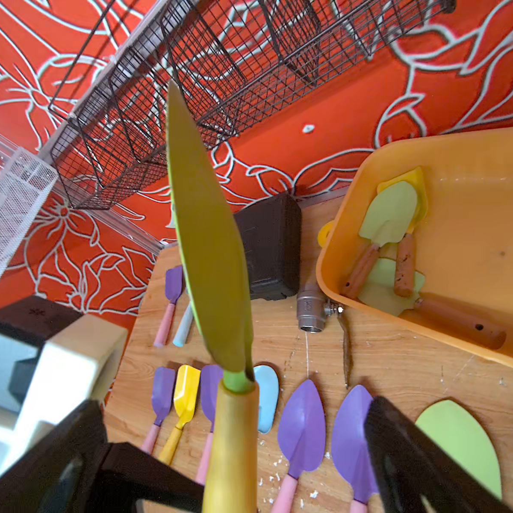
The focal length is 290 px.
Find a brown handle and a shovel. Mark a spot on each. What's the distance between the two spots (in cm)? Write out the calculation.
Brown handle: pixel (433, 307), depth ≈ 34.6 cm
Shovel: pixel (302, 428), depth ≈ 39.4 cm
Difference in the image plane ≈ 22.1 cm
Depth difference = 39.4 - 34.6 = 4.8 cm
Straight-line distance = √(difference in the image plane² + depth difference²) = √(22.1² + 4.8²) = 22.6 cm
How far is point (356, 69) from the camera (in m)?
0.403
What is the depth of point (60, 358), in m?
0.112
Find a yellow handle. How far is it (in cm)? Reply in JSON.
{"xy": [168, 453], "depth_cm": 51.5}
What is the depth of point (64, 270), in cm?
75.6
